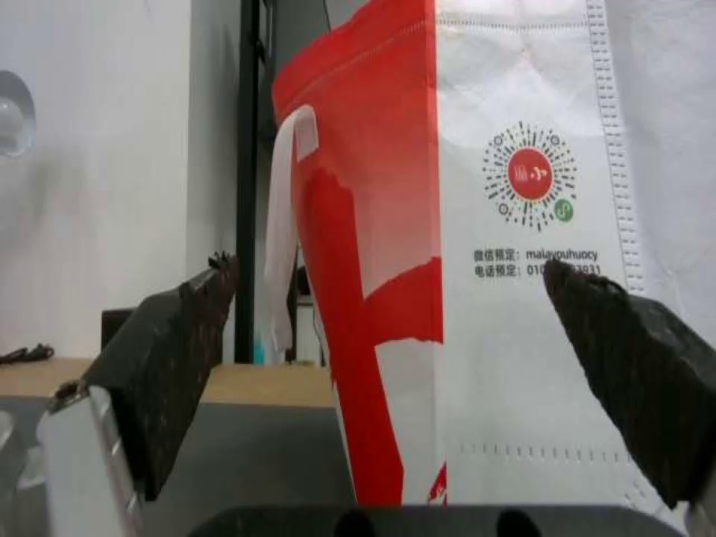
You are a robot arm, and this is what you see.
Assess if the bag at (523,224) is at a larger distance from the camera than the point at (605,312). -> Yes
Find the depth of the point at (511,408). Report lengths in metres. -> 0.176 m
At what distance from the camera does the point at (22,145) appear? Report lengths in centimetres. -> 76.7 cm
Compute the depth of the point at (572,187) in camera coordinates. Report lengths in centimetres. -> 18.6 cm
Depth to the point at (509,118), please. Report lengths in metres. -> 0.194 m
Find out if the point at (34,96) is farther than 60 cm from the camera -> Yes
